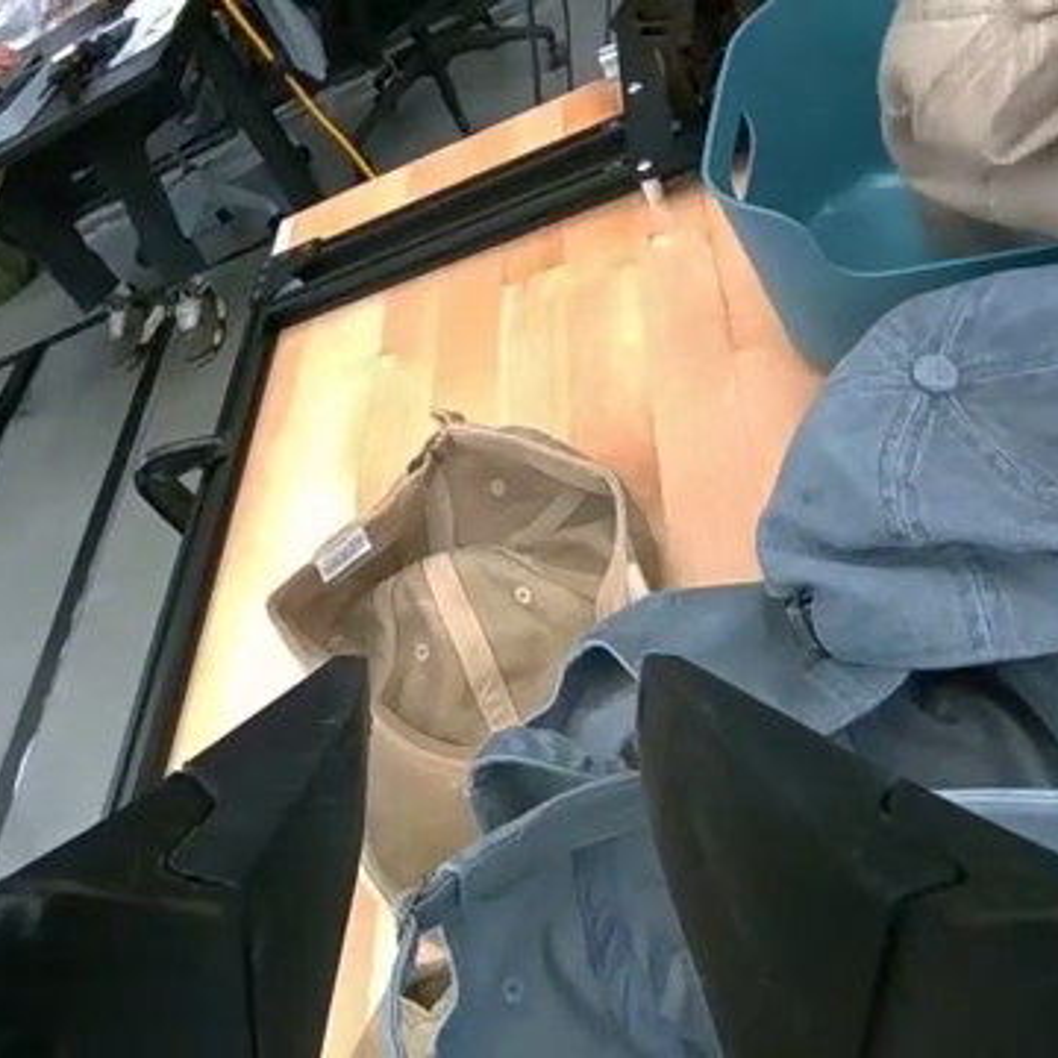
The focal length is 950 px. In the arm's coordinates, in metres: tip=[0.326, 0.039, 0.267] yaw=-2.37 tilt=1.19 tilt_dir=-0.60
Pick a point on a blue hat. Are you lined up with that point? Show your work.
Blue hat: pixel (1056, 442)
Where the gripper would land if it went straight down: below the image
Error right in the image: about 0.137 m
Error up in the image: about 0.189 m
Image right, in the arm's axes = (cos(yaw), sin(yaw)) = (cos(-2.37), sin(-2.37)) = (-0.717, -0.697)
Image up, in the arm's axes = (-sin(yaw), cos(yaw)) = (0.697, -0.717)
Move = error right * image right + error up * image up = 0.137 * (-0.717, -0.697) + 0.189 * (0.697, -0.717) = (0.034, -0.231) m
Target = tip + move = (0.326, 0.039) + (0.034, -0.231) = (0.360, -0.192) m
Distance to move = sqrt(0.034^2 + (-0.231)^2) = 0.233 m
Lined up (within 0.02 m)? 0.233 >= 0.02, so no
